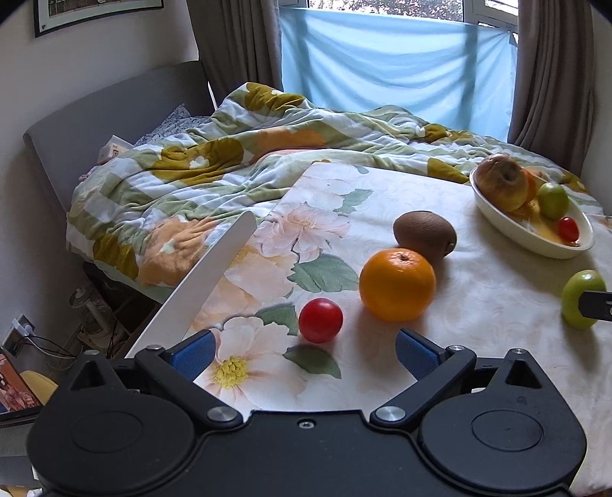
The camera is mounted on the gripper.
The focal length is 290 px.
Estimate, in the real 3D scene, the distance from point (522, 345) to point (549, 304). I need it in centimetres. 6.7 centimetres
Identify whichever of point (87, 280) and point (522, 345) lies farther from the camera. point (87, 280)
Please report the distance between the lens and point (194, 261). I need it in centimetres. 59.3 centimetres
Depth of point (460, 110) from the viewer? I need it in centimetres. 119.7 centimetres
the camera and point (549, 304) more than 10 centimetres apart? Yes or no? yes
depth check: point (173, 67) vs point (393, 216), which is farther point (173, 67)
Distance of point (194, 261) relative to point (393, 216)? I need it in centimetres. 44.9 centimetres
